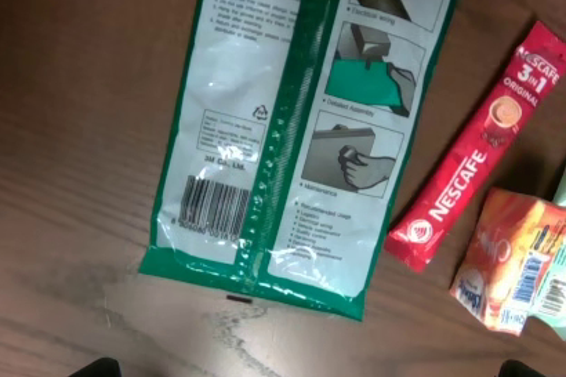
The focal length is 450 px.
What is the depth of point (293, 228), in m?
0.258
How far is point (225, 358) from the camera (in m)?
0.294
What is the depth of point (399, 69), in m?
0.241
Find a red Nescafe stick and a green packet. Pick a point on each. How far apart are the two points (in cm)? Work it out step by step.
Red Nescafe stick: pixel (544, 57), depth ≈ 25.2 cm
Green packet: pixel (315, 47), depth ≈ 23.7 cm
Gap across the image ≈ 13.0 cm
Depth gap = 25.2 − 23.7 = 1.5 cm
Total distance = √(gap across the image² + depth gap²) = √(13.0² + 1.5²) = 13.1 cm
